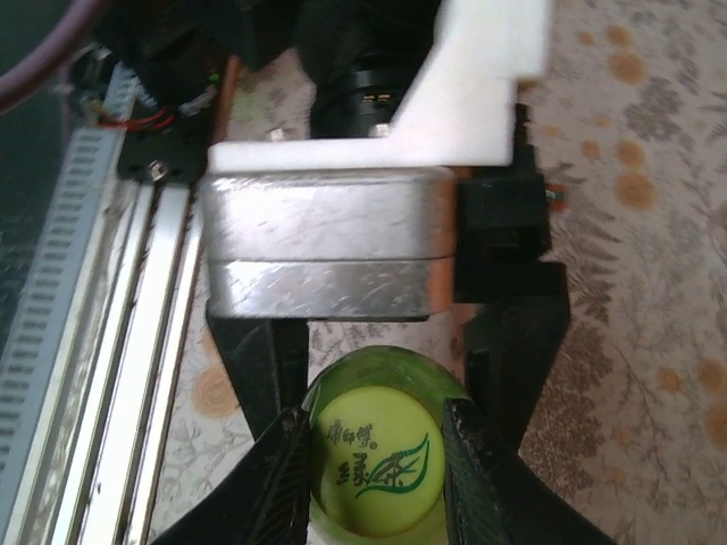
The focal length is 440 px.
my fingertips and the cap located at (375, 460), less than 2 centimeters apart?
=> Yes
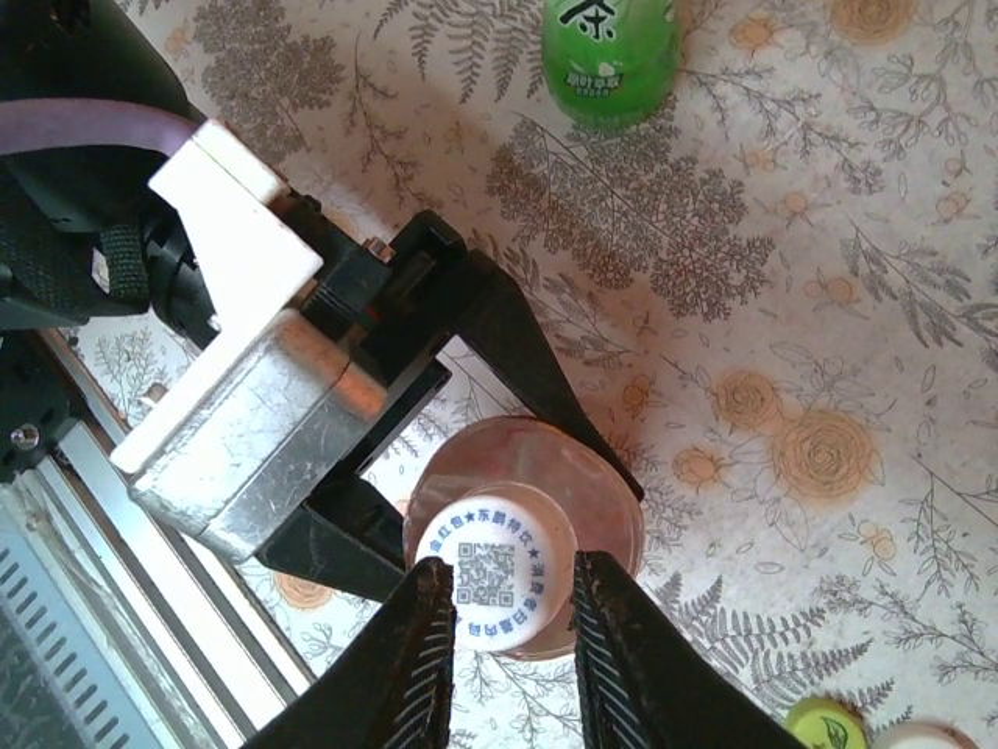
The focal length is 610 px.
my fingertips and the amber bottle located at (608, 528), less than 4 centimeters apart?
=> No
